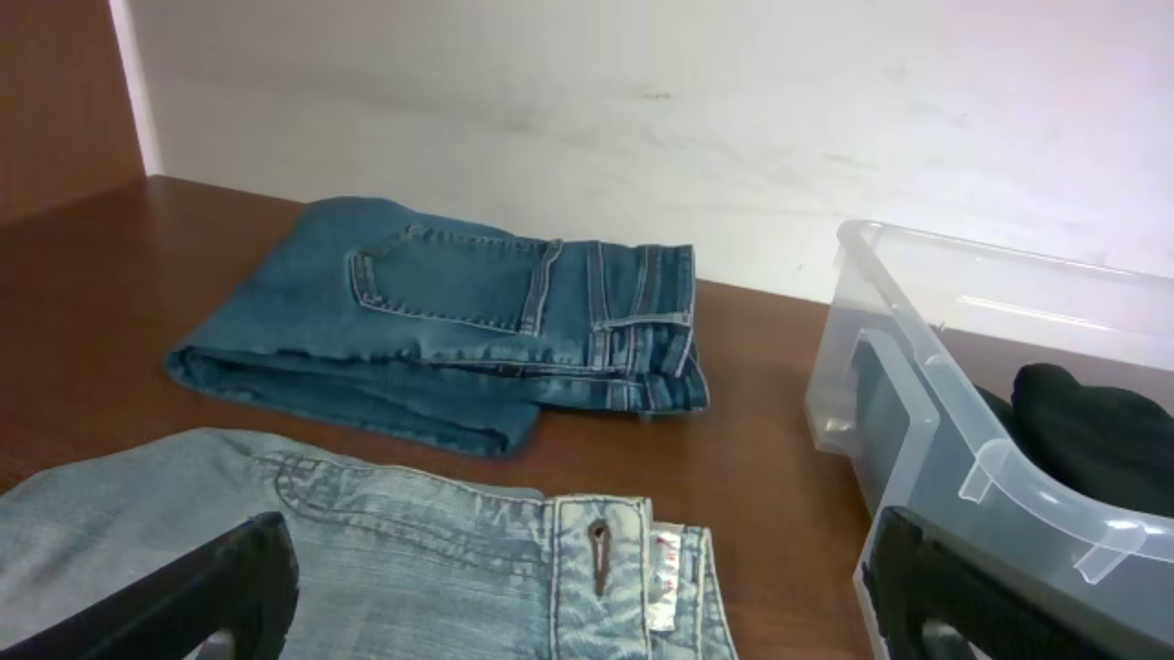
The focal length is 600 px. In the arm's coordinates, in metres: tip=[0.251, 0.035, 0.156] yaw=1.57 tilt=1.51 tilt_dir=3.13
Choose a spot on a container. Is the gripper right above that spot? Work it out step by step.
Container: at (918, 411)
Going straight down, the gripper lands: below the picture
Offset right in the picture ≈ 0.157 m
Offset up in the picture ≈ 0.144 m
Picture right, in the arm's axes = (cos(yaw), sin(yaw)) = (cos(1.57), sin(1.57)) = (0.001, 1.000)
Picture up, in the arm's axes = (-sin(yaw), cos(yaw)) = (-1.000, 0.001)
Move = offset right * picture right + offset up * picture up = 0.157 * (0.001, 1.000) + 0.144 * (-1.000, 0.001) = (-0.144, 0.157) m
Goal = tip + move = (0.251, 0.035) + (-0.144, 0.157) = (0.107, 0.192) m
Length of the move = sqrt((-0.144)^2 + 0.157^2) = 0.213 m
Lined up (within 0.02 m)? 0.213 >= 0.02, so no
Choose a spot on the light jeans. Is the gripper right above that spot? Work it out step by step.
Light jeans: at (422, 549)
Going straight down, the gripper lands: below the picture
Offset right in the picture ≈ -0.048 m
Offset up in the picture ≈ 0.106 m
Picture right, in the arm's axes = (cos(yaw), sin(yaw)) = (cos(1.57), sin(1.57)) = (0.001, 1.000)
Picture up, in the arm's axes = (-sin(yaw), cos(yaw)) = (-1.000, 0.001)
Move = offset right * picture right + offset up * picture up = -0.048 * (0.001, 1.000) + 0.106 * (-1.000, 0.001) = (-0.106, -0.048) m
Goal = tip + move = (0.251, 0.035) + (-0.106, -0.048) = (0.145, -0.013) m
Length of the move = sqrt((-0.106)^2 + (-0.048)^2) = 0.116 m
Lined up (within 0.02 m)? 0.116 >= 0.02, so no
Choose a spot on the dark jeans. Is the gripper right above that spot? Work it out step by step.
Dark jeans: at (441, 330)
Going straight down, the gripper lands: below the picture
Offset right in the picture ≈ -0.076 m
Offset up in the picture ≈ 0.269 m
Picture right, in the arm's axes = (cos(yaw), sin(yaw)) = (cos(1.57), sin(1.57)) = (0.001, 1.000)
Picture up, in the arm's axes = (-sin(yaw), cos(yaw)) = (-1.000, 0.001)
Move = offset right * picture right + offset up * picture up = -0.076 * (0.001, 1.000) + 0.269 * (-1.000, 0.001) = (-0.269, -0.076) m
Goal = tip + move = (0.251, 0.035) + (-0.269, -0.076) = (-0.018, -0.041) m
Length of the move = sqrt((-0.269)^2 + (-0.076)^2) = 0.280 m
Lined up (within 0.02 m)? 0.280 >= 0.02, so no
